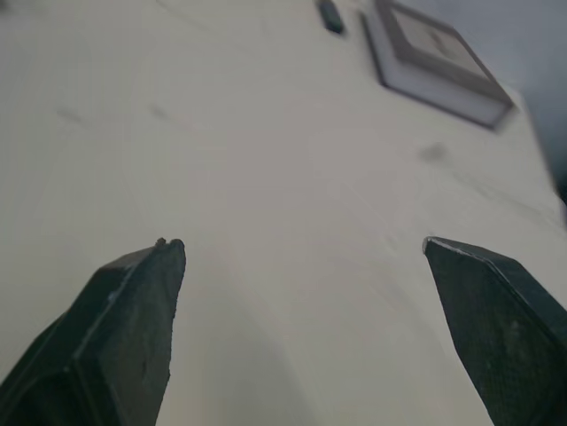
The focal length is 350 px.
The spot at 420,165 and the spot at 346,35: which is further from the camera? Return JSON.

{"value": "spot at 346,35"}

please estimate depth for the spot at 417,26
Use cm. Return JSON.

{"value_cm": 52.2}

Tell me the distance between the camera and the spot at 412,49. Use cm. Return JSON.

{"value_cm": 43.5}

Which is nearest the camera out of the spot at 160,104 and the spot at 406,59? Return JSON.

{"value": "spot at 160,104"}

